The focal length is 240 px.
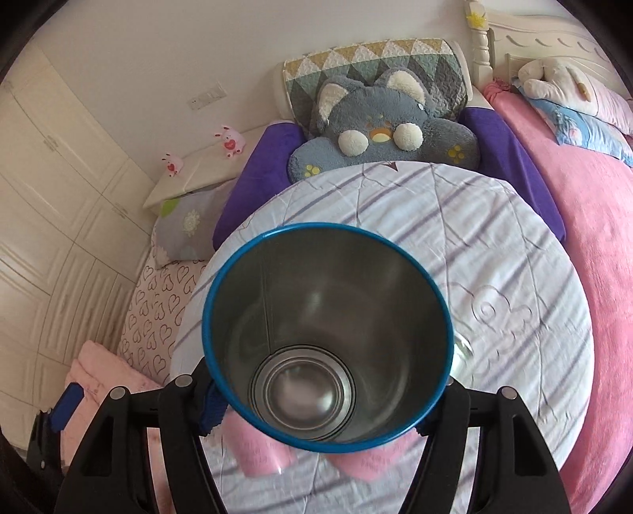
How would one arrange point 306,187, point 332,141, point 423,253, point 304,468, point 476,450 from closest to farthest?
point 476,450 → point 304,468 → point 423,253 → point 306,187 → point 332,141

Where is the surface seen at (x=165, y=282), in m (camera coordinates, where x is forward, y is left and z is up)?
(1.085, 0.741, -0.058)

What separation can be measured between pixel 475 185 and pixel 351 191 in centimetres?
18.0

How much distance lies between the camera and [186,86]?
885 mm

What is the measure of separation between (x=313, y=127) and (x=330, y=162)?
0.194 metres

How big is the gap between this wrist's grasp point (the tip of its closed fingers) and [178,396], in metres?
0.080

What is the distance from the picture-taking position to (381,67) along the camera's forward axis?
59.4 centimetres

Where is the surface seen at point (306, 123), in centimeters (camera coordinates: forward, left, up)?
(81.9, 2.2, 57.3)

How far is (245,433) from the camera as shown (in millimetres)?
169

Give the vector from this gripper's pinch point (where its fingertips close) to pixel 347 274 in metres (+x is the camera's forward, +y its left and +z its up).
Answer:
(-0.025, -0.014, 0.035)

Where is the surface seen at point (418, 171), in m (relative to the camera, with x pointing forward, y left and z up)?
(0.309, -0.154, 0.145)

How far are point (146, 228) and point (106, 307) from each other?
0.705 meters

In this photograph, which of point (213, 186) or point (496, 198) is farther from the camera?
point (213, 186)

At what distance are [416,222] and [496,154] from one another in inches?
18.16

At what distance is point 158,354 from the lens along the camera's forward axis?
35.13 inches

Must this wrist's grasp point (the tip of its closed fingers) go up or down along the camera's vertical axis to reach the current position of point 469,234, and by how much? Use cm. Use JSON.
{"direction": "up", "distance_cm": 8.0}

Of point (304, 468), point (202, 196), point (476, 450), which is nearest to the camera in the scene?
point (476, 450)

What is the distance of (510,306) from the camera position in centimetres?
18.8

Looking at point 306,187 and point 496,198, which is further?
point 306,187

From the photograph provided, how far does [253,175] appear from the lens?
70.1 centimetres

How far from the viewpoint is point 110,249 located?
4.336ft

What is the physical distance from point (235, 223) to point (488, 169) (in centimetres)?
71.0

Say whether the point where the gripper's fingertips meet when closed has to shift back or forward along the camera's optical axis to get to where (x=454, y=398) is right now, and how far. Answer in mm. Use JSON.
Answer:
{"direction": "back", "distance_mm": 68}

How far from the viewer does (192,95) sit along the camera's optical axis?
0.946 meters

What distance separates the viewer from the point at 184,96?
94.2 centimetres

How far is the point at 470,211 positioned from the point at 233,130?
1.118 m
